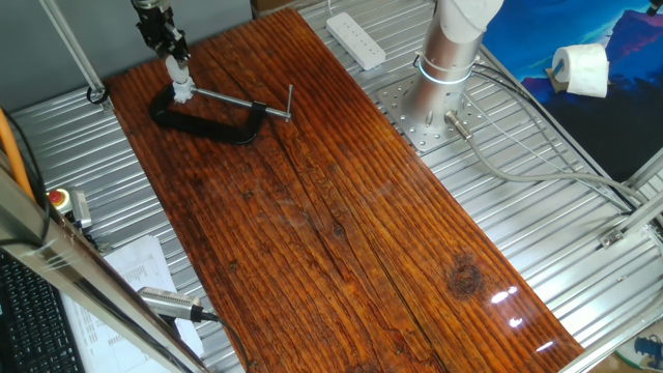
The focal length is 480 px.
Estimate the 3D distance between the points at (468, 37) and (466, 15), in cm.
6.6
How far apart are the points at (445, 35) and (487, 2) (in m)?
0.111
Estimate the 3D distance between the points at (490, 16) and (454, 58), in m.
0.124
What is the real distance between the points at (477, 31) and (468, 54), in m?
0.067
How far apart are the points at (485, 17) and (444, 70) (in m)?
0.162
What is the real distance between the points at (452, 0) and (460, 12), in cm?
3.4
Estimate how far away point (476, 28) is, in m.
0.963
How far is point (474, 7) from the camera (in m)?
0.915
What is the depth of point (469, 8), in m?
0.917
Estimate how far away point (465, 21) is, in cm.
94.4
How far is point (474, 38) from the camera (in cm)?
99.4
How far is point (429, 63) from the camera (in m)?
1.084
